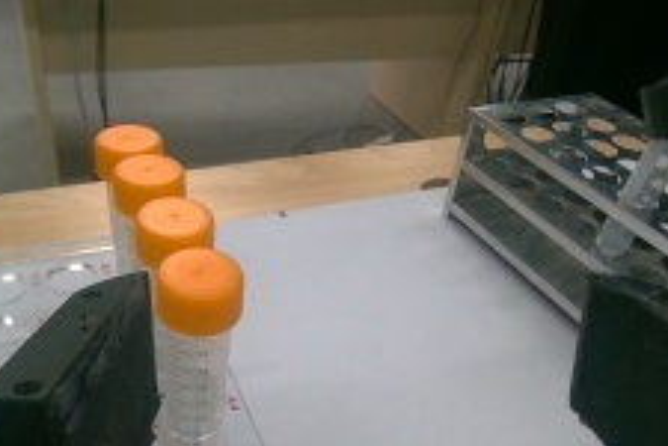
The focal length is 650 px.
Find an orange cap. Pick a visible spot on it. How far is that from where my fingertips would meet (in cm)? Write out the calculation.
Where the fingertips would meet: at (356, 318), depth ~ 11.2 cm
Orange cap: at (200, 275), depth ~ 14.9 cm
Forward = object depth - fingertip depth = 14.9 - 11.2 = 3.7 cm
Right of the fingertips ~ -3.3 cm
Down from the fingertips ~ -0.9 cm
Total distance = sqrt(forward**2 + right**2 + down**2) = sqrt(3.7**2 + (-3.3)**2 + (-0.9)**2) = 5.0 cm
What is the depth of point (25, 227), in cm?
39.9
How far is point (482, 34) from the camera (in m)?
1.665
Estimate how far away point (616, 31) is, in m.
1.307
